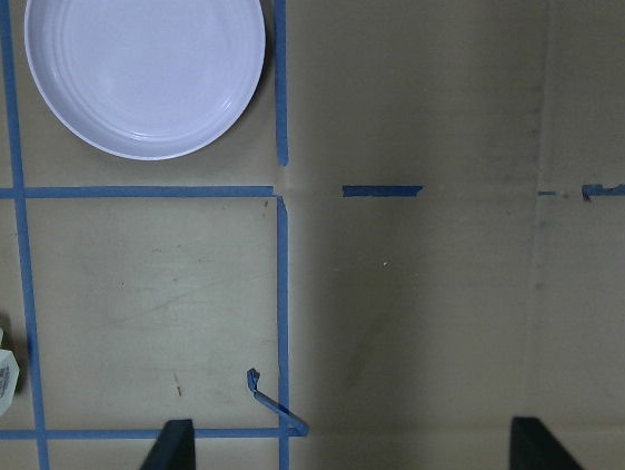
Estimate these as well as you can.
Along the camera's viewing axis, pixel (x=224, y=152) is 18.4 inches out.
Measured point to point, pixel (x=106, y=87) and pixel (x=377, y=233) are 10.8 inches apart.
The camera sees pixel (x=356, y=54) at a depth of 17.9 inches.
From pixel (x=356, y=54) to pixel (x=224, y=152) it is 5.8 inches.
